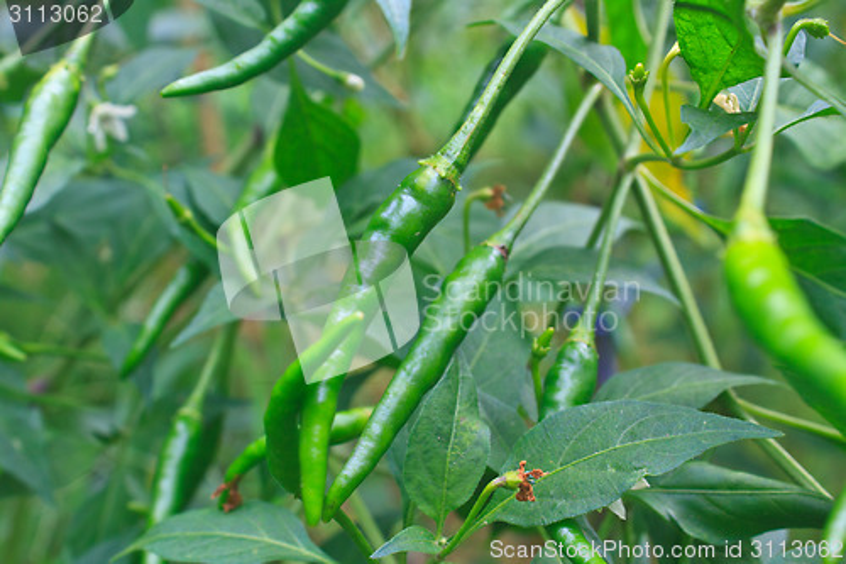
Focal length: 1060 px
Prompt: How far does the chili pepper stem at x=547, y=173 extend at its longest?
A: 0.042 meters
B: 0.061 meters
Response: A

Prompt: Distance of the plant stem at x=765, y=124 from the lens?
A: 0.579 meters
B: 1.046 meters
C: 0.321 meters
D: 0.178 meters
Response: D

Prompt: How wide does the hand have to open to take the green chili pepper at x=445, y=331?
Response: 0.009 meters

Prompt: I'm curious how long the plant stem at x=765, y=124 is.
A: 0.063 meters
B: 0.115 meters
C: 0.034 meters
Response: C

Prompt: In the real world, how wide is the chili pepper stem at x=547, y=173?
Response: 0.003 meters

